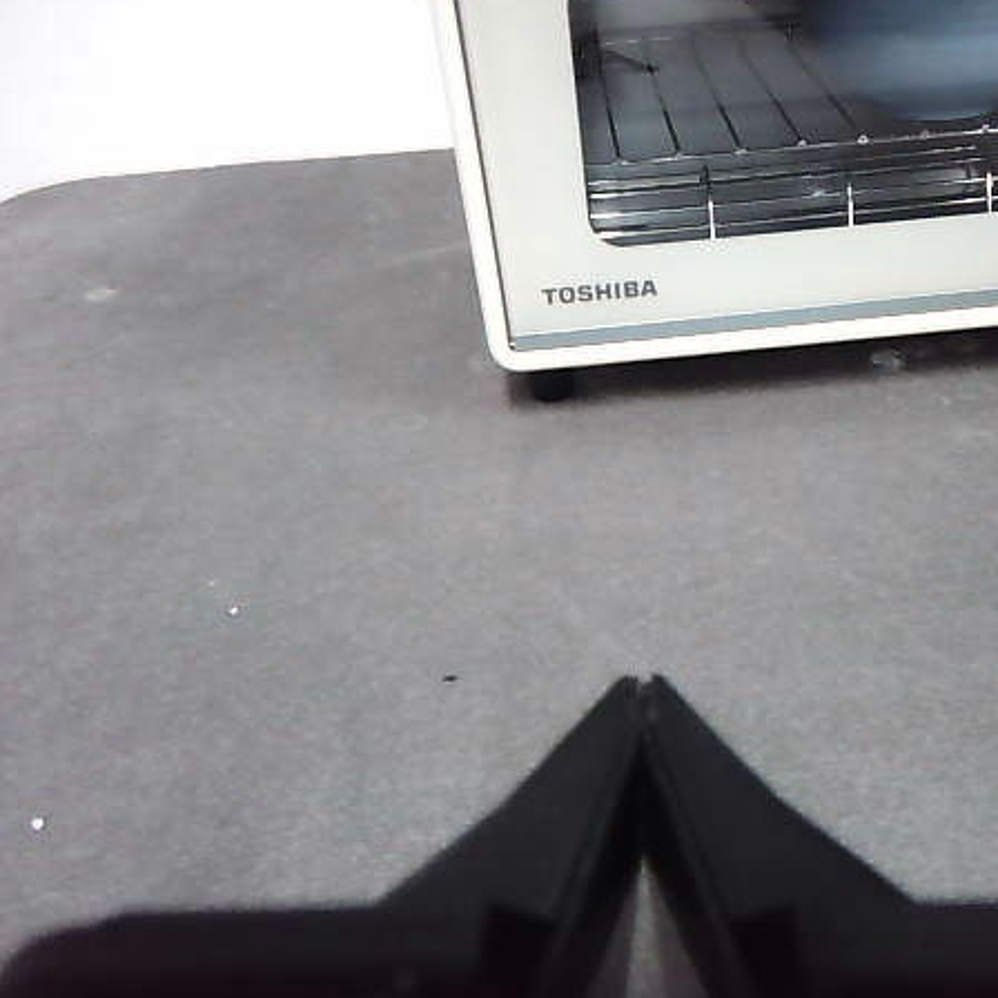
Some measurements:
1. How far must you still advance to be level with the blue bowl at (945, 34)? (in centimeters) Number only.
25.4
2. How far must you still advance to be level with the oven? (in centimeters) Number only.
26.4
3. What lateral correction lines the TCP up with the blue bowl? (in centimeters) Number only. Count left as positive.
-9.7
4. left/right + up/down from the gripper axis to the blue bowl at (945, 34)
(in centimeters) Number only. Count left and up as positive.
[-9.7, 9.8]
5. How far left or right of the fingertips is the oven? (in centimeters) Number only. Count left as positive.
-8.5
